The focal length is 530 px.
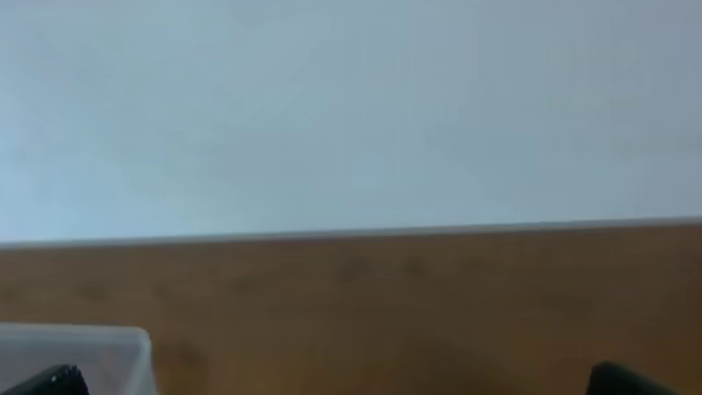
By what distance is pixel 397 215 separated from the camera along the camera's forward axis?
734 mm

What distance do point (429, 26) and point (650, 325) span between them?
16.29 inches

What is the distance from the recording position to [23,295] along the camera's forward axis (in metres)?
0.656

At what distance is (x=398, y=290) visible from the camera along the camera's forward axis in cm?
65.2

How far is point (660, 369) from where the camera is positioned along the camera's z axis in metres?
0.545

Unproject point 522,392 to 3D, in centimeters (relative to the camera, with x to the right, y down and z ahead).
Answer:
(17.0, 19.4, 52.5)

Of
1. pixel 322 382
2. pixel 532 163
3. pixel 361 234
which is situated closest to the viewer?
pixel 322 382

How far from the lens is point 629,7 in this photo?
59.0 cm

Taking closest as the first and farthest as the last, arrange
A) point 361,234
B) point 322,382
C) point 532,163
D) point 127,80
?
point 322,382, point 127,80, point 532,163, point 361,234

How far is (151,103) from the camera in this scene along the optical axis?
628 millimetres

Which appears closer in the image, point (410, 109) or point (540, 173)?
point (410, 109)

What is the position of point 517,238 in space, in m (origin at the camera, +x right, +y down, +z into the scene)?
(0.228, 0.056, 0.734)

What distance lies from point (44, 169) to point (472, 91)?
0.554 meters

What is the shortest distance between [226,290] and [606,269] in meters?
0.481

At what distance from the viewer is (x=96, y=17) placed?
1.869 feet

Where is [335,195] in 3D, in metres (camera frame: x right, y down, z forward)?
(-0.021, -0.002, 0.713)

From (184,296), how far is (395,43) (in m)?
0.398

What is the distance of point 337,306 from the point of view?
63.2cm

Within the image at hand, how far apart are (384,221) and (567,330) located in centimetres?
27.1

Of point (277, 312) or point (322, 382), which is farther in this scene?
point (277, 312)

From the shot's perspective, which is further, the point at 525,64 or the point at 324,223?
the point at 324,223

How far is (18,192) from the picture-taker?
0.691 meters

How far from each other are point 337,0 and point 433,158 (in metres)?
0.231
